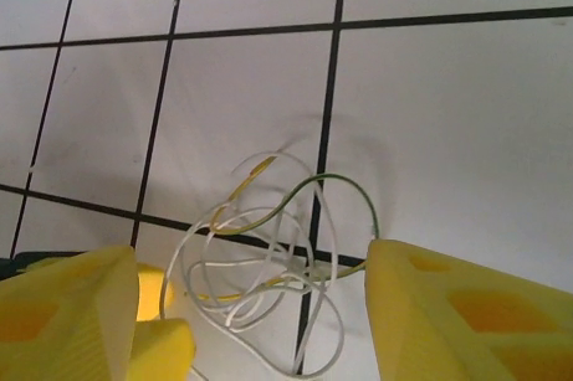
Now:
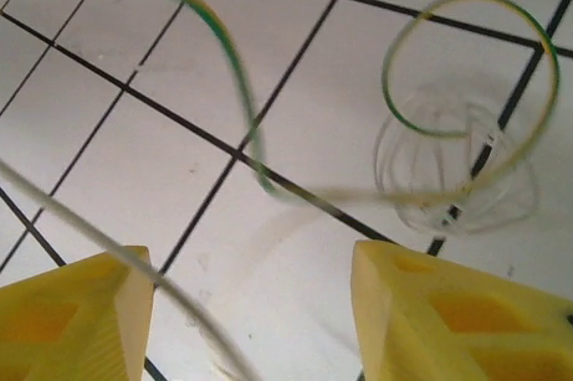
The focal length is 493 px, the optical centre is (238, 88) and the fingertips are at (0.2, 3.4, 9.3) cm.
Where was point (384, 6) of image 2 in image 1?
[210, 35]
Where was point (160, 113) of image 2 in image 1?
[65, 204]
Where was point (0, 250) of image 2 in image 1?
out of view
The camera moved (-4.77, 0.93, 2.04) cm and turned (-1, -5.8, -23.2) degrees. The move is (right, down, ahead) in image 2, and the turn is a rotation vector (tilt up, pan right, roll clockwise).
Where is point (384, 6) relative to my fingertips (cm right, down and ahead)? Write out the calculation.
In image 1: (210, 35)
Lens distortion: small
Without the rotation = (210, 35) rotated by (1, 5.8, 23.2) degrees = (284, 30)
Shift in x = 284 - 384 = -100 px
Pixels from centre = 284 - 238 = 46 px
Depth = (focal length · move right - pixels from centre · move ahead) / shift = (493 · (-4.77) - 46 · 2.04) / (-100) = (-2351.61 - 93.84) / (-100) = -2445.45 / (-100) = 24.5 cm
Right of the camera = (x - centre x) · depth / focal length = (384 - 238) · 24.5 / 493 = 7.3 cm
Down from the camera = (y - centre y) · depth / focal length = (6 - 88) · 24.5 / 493 = -4.1 cm
Offset = (right, down, depth) - fingertips = (7.3, -4.1, 24.5) - (0.2, 3.4, 9.3) = (7.1, -7.5, 15.2) cm
Between the fingers? no
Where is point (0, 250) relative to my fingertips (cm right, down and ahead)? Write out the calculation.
In image 1: out of view, so can't triangulate
Depth by eye ≈ 29.4 cm
Right of the camera ≈ -14.3 cm
Down from the camera ≈ 9.8 cm
Offset = (right, down, depth) - fingertips = (-14.3, 9.8, 29.4) - (0.2, 3.4, 9.3) = (-14.5, 6.4, 20.1) cm
Between the fingers? no
